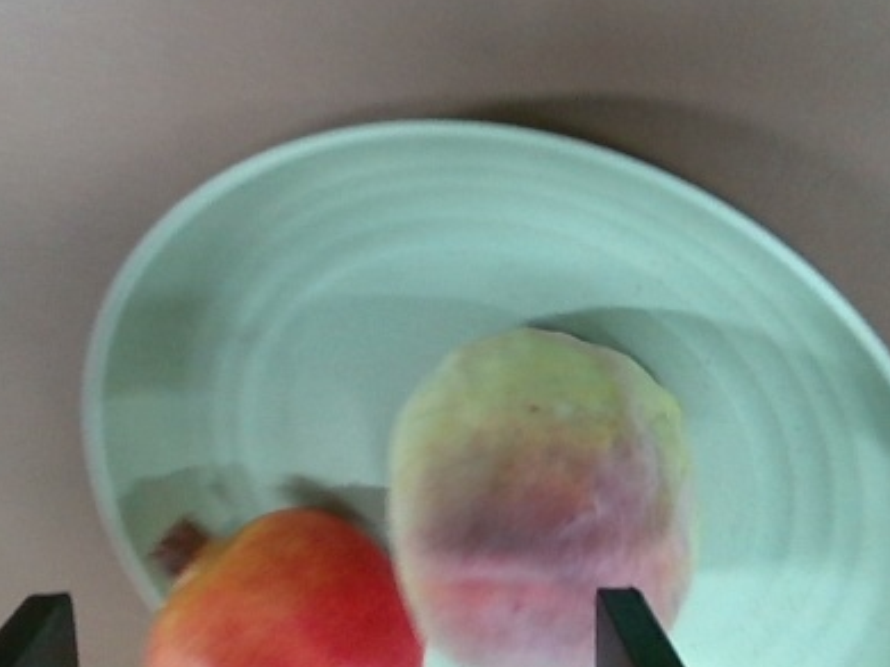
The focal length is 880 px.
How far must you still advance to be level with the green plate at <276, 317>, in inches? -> 4
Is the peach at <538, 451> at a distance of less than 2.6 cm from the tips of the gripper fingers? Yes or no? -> no
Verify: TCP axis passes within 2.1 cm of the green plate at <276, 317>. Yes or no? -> no
